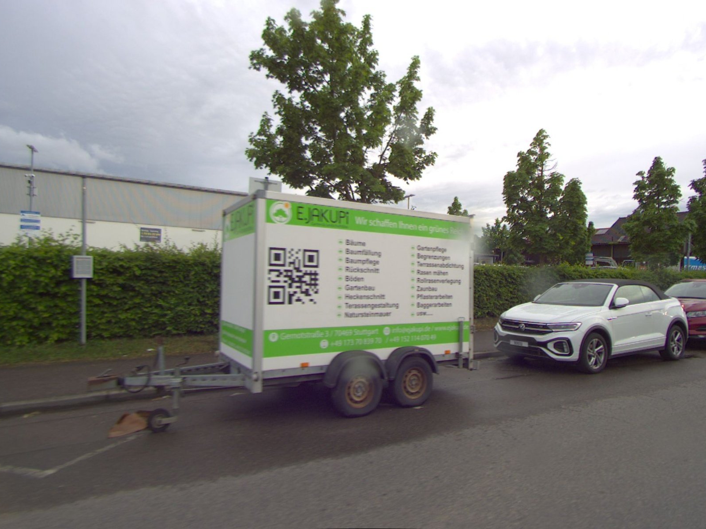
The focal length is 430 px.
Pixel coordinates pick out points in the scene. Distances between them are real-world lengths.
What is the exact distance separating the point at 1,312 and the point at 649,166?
21.1 metres

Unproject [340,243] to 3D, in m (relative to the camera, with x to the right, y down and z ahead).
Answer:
(-0.14, -0.23, 4.89)

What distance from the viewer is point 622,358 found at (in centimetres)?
784

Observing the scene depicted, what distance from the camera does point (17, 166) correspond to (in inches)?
1404

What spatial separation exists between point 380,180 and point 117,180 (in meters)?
35.2

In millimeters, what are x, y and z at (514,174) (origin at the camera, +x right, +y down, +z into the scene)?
(5308, -2836, 14025)

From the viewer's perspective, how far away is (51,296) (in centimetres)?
772

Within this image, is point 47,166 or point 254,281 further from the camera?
point 47,166

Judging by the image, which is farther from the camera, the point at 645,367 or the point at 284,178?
the point at 284,178

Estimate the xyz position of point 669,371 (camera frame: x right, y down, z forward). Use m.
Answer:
(5.08, 1.65, 6.74)

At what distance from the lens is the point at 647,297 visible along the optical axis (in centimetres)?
791

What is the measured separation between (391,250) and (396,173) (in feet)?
18.5

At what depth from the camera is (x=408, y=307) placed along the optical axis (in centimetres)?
532

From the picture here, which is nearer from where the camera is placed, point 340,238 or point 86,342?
point 340,238

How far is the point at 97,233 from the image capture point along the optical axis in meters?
38.4

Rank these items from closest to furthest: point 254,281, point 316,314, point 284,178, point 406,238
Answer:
point 254,281 → point 316,314 → point 406,238 → point 284,178

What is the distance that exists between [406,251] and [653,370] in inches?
199

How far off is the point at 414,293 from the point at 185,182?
132 ft

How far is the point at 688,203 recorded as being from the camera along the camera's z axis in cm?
2003

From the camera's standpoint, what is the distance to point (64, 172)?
1463 inches

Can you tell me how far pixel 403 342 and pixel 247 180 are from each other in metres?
6.03

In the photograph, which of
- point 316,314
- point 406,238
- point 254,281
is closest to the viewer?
point 254,281

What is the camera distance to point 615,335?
23.9 ft
